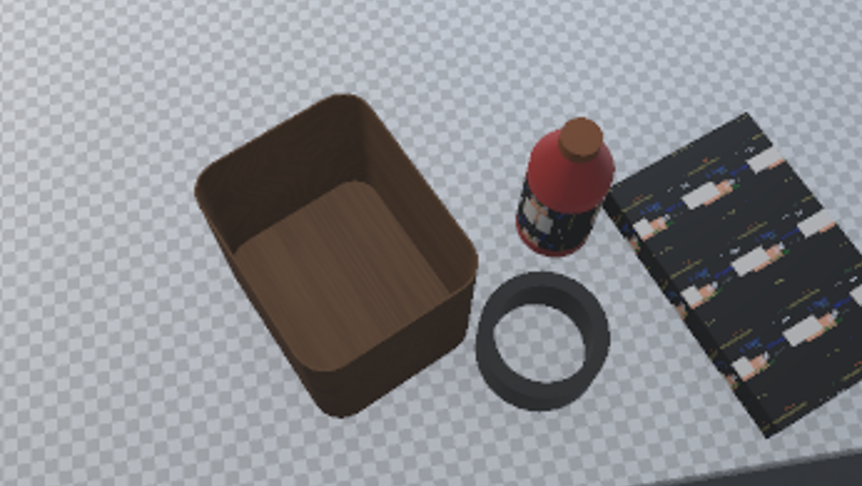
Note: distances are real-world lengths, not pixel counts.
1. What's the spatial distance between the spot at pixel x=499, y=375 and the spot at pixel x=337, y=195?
0.22 metres
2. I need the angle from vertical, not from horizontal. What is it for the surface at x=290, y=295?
90 deg
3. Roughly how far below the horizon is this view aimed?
69 deg
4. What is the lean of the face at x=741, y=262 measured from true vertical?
90 deg
